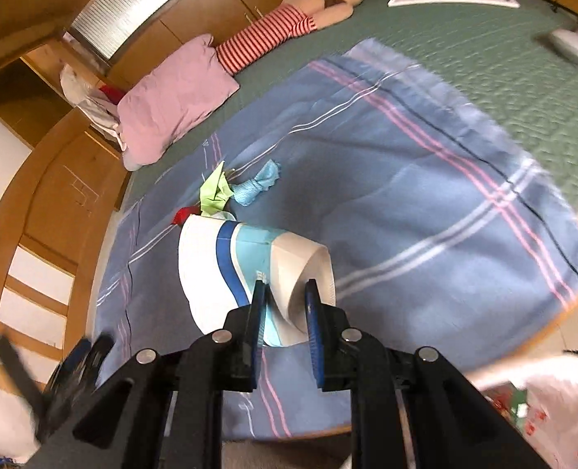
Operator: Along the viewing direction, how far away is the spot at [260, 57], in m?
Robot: 0.827 m.
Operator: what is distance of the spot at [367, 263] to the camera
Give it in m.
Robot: 0.260 m.
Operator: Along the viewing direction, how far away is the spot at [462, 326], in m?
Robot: 0.180 m.
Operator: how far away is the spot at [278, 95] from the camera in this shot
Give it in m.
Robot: 0.552 m.
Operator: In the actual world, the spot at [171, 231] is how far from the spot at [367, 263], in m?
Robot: 0.424 m.
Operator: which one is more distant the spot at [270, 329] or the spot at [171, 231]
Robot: The spot at [171, 231].
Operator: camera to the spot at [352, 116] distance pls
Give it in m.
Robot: 0.379 m.
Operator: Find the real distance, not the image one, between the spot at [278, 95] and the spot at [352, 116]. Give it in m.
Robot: 0.260 m.
